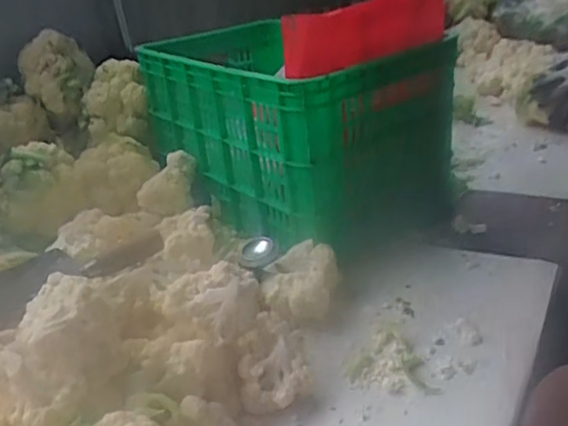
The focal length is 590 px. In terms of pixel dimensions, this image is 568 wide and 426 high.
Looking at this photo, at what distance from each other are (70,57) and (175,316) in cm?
72.5

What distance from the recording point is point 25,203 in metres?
0.911

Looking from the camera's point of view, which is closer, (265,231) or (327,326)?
(327,326)

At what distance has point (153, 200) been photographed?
101.2 centimetres

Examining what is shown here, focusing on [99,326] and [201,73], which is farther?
[201,73]

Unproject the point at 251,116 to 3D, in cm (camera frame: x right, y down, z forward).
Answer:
(-4.7, -14.1, 85.5)

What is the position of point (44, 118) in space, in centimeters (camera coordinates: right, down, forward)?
(-46.2, -18.2, 113.7)

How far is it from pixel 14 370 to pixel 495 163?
0.957 meters

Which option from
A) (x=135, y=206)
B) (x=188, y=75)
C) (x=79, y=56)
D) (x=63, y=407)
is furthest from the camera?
(x=79, y=56)

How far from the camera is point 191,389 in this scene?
1.990ft

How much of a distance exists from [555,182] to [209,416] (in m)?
0.802

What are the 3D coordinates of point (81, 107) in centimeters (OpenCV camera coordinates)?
(-38.8, -20.2, 112.8)

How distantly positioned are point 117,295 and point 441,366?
383 mm

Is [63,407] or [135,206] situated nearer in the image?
[63,407]

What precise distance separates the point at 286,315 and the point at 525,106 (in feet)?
2.787

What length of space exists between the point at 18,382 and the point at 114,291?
0.478 feet

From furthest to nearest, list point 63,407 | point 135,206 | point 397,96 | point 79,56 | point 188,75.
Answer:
point 79,56 → point 135,206 → point 188,75 → point 397,96 → point 63,407

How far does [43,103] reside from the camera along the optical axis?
45.91 inches

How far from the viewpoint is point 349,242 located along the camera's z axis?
3.127 feet

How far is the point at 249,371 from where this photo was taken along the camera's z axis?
64.8 cm

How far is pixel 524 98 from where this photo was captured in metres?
1.299

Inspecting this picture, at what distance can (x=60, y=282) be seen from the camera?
605 millimetres

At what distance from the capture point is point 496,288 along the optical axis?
80.8 centimetres
